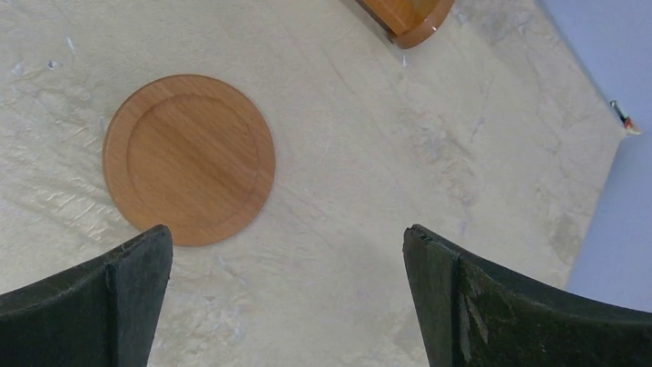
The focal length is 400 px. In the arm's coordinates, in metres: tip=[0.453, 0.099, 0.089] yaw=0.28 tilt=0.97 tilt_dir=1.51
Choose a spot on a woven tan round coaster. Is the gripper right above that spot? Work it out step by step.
Woven tan round coaster: at (189, 161)
Where the gripper would land: (228, 220)
Gap right in the picture: about -0.021 m
Gap up in the picture: about 0.031 m
Picture right, in the arm's axes = (cos(yaw), sin(yaw)) = (cos(0.28), sin(0.28)) = (0.961, 0.276)
Picture up, in the arm's axes = (-sin(yaw), cos(yaw)) = (-0.276, 0.961)
Move = gap right * picture right + gap up * picture up = -0.021 * (0.961, 0.276) + 0.031 * (-0.276, 0.961) = (-0.029, 0.024) m
Target = tip + move = (0.453, 0.099) + (-0.029, 0.024) = (0.424, 0.123) m
Length of the move = sqrt((-0.029)^2 + 0.024^2) = 0.038 m
Lined up (within 0.02 m)? 0.038 >= 0.02, so no
